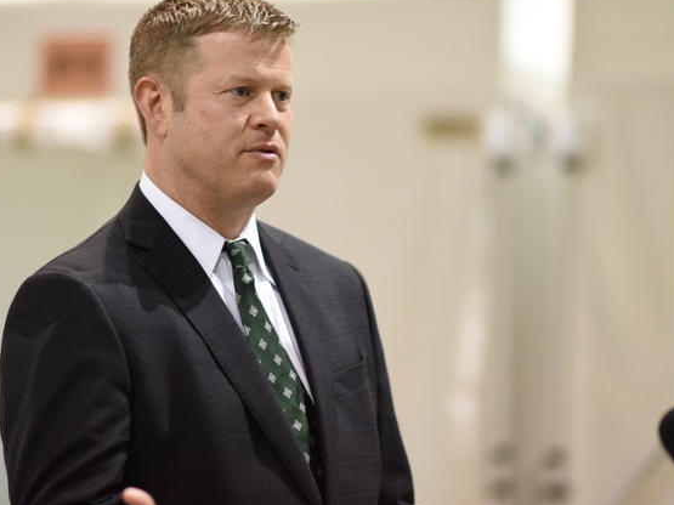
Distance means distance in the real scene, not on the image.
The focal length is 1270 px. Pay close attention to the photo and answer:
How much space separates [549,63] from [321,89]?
851 millimetres

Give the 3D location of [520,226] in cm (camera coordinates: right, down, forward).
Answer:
(60, -9, 422)

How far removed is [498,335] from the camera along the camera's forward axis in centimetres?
403

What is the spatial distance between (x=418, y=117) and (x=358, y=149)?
8.6 inches

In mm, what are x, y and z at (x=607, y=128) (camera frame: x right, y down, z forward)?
(852, -392, 4046)

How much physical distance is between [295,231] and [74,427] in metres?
2.64

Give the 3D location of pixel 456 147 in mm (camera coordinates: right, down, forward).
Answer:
(375, -332, 4039)

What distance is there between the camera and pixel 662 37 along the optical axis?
3.99 m

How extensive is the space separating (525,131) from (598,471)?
1097 mm

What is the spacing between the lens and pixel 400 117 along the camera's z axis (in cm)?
405

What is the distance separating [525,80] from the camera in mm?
4181

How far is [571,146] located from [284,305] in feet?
7.95

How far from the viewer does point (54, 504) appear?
4.89 feet

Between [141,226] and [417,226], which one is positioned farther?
[417,226]

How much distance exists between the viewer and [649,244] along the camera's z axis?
4.05 m

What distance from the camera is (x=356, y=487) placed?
1703 mm

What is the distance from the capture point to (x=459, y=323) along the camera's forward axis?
4035 millimetres

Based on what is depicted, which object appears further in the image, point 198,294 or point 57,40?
point 57,40

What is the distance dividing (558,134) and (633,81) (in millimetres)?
280

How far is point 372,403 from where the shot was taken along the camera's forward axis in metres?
1.81
